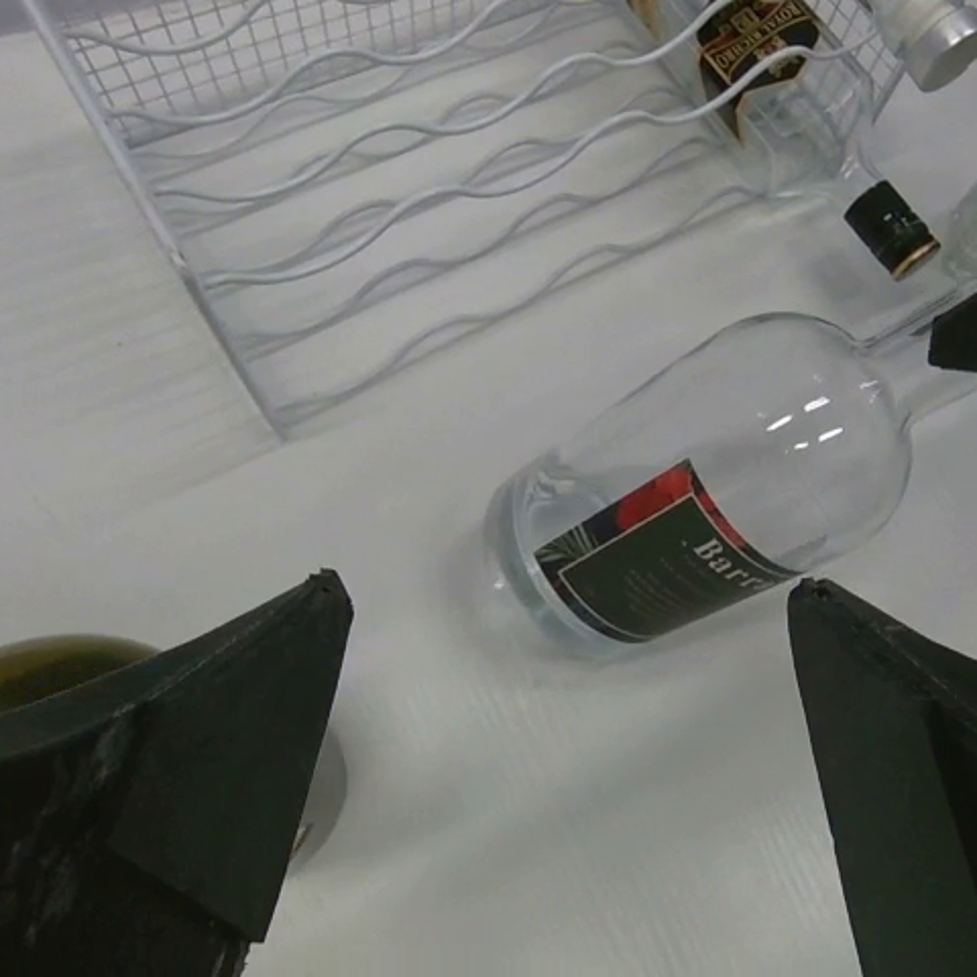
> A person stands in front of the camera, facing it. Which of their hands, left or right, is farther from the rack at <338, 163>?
left
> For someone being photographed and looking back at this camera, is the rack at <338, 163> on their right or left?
right
